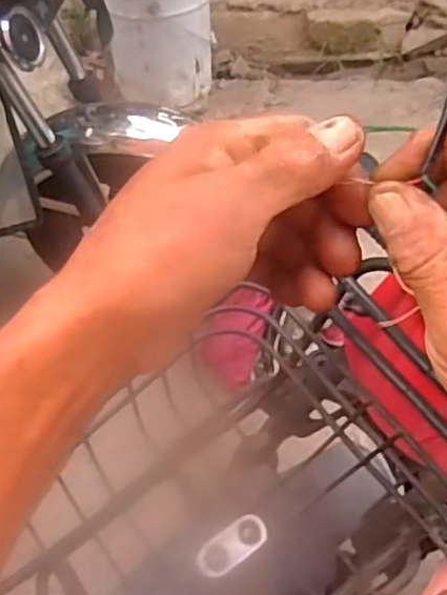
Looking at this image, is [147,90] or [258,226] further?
[147,90]

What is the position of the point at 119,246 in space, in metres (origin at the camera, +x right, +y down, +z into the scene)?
(-0.037, -0.018, 0.232)

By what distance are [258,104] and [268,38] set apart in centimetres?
22.2

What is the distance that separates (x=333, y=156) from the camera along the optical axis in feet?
0.784

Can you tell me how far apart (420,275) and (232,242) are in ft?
0.230

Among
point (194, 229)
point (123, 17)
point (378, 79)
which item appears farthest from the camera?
point (378, 79)

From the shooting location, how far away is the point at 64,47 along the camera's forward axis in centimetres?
104.5

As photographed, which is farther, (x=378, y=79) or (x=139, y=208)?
(x=378, y=79)

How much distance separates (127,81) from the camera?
186.0cm

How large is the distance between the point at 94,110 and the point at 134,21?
760mm

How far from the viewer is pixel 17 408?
0.242 meters

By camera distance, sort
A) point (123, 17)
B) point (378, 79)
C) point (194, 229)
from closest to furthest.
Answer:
point (194, 229) < point (123, 17) < point (378, 79)

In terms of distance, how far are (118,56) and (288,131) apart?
1715 mm

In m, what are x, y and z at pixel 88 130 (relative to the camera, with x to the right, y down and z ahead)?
(-0.219, -0.271, 1.067)

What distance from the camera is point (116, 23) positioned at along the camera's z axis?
1.722m

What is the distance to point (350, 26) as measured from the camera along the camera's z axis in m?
2.089

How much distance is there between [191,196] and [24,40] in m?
0.732

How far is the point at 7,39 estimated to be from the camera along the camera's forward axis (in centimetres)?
81.7

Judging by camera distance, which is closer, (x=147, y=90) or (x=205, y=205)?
(x=205, y=205)

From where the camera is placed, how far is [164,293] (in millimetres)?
231

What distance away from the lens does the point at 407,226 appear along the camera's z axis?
0.244 metres

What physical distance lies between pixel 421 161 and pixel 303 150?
4.4 cm

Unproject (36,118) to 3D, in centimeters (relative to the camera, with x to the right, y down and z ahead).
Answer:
(-27.5, -26.3, 95.9)
